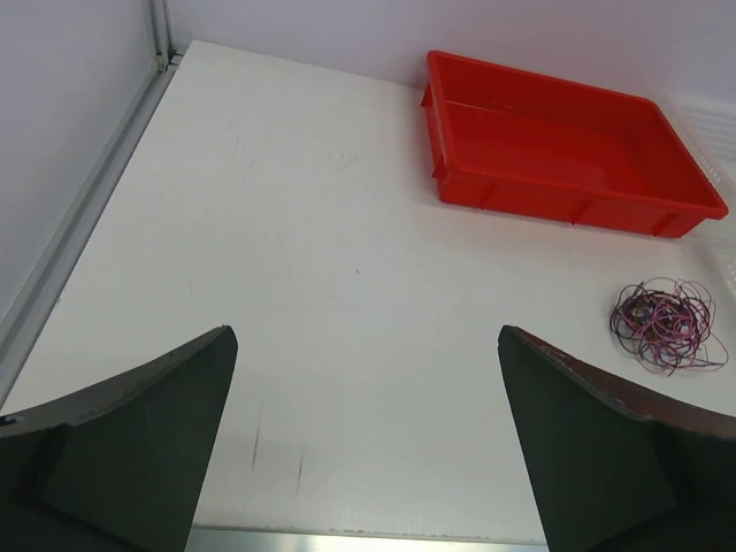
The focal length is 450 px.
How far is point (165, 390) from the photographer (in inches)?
3.97

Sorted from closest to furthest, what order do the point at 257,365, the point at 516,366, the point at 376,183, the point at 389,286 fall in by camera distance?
the point at 516,366 < the point at 257,365 < the point at 389,286 < the point at 376,183

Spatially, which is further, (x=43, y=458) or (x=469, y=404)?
(x=469, y=404)

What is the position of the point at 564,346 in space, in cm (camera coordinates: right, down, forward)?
(25.4, 7.0, 53.5)

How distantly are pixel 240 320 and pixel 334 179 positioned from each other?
0.253 metres

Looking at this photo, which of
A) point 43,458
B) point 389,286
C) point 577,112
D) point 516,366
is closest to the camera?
point 43,458

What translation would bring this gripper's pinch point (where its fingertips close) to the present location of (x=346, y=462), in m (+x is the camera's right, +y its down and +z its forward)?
(-0.004, 0.143, 0.265)

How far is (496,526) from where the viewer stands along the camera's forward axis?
16.01 inches

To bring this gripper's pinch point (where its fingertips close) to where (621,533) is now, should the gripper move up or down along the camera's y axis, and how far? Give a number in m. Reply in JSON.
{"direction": "down", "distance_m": 0.025}

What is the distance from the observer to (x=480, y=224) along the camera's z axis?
628 millimetres

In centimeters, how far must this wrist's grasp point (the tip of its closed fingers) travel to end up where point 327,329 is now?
34.1

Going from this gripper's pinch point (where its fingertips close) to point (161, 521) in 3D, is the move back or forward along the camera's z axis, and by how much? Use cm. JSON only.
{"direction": "back", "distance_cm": 4.9}

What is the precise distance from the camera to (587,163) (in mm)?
756

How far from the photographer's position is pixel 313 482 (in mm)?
400

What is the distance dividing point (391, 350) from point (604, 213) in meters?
0.398

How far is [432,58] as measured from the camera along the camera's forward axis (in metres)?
0.723

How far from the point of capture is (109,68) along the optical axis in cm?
62.4

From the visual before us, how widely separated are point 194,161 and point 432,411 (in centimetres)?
43.5

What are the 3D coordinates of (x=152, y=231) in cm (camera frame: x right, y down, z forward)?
(-23.0, -6.5, 52.0)

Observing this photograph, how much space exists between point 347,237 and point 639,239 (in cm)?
46.7

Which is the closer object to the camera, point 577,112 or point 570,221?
point 570,221

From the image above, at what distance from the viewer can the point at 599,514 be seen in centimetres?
8.4

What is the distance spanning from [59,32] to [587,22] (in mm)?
733

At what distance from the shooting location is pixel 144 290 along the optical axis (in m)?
0.475

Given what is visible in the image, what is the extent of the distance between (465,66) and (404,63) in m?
0.106

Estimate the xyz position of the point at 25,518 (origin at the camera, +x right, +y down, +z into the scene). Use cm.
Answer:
(-4.6, 3.2, 6.5)

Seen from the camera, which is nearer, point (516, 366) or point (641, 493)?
point (641, 493)
